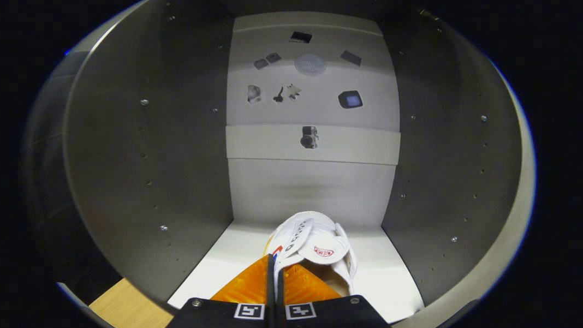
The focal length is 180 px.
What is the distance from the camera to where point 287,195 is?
363 millimetres

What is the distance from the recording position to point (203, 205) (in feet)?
0.862

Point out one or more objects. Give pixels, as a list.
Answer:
- white shoe (316, 244)

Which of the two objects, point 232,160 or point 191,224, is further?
point 232,160

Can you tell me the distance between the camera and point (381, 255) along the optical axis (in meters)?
0.249

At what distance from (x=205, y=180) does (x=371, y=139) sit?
319 millimetres

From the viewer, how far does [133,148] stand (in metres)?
0.125

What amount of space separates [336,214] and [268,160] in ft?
0.642

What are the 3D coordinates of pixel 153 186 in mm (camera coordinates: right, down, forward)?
(-153, 25, 155)

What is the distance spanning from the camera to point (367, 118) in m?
0.326

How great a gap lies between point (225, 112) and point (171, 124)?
17.1 cm

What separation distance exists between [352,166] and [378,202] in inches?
4.35

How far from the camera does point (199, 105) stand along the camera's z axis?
24.5 centimetres

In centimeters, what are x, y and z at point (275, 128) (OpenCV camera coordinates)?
(-3.0, -8.0, 34.3)

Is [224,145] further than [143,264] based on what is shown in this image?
Yes

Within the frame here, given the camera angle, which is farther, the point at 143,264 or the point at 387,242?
the point at 387,242

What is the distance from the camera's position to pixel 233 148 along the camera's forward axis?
354mm

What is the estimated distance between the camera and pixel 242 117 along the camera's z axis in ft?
1.138
